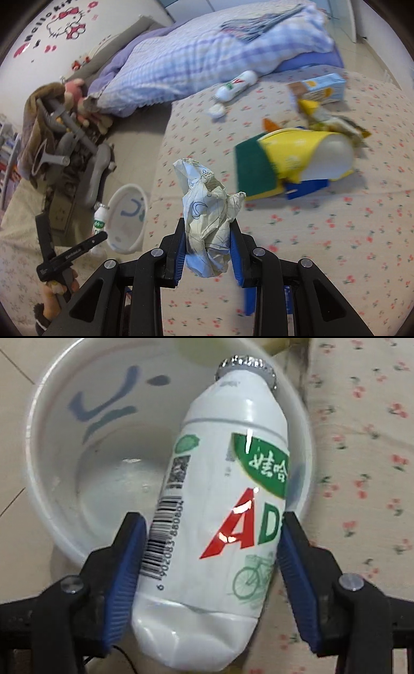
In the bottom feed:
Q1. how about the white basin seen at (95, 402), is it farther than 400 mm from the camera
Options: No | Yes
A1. No

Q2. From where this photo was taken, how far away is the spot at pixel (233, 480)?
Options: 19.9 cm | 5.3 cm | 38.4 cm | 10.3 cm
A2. 10.3 cm

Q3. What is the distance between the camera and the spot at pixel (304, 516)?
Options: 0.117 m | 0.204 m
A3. 0.204 m

